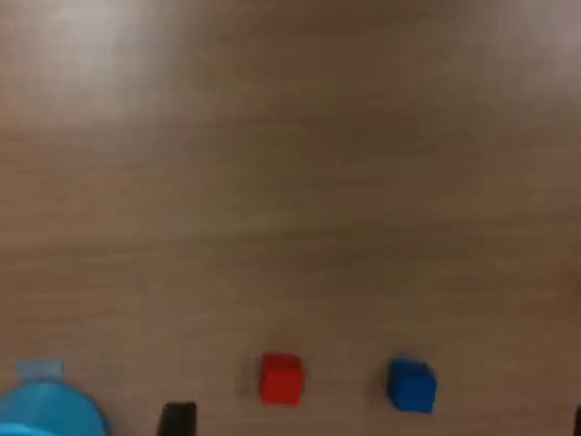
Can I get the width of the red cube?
0.028 metres
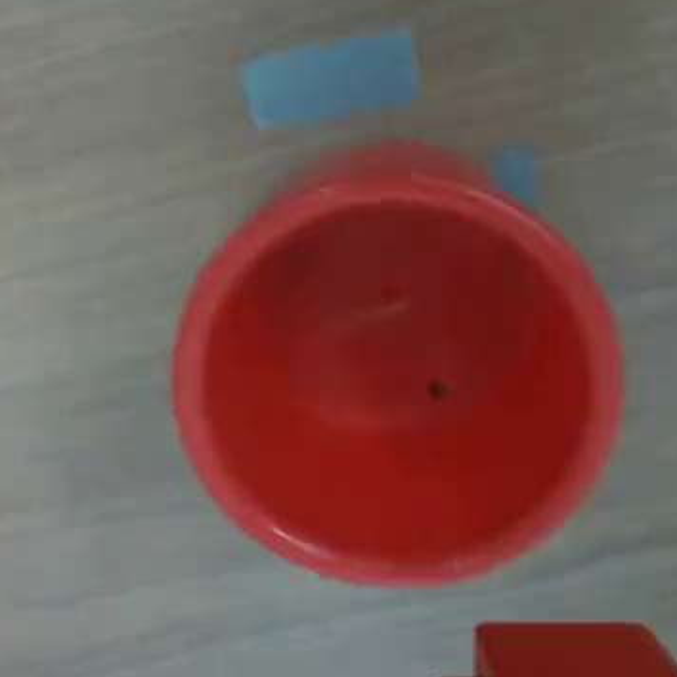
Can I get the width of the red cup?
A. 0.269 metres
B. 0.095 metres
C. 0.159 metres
B
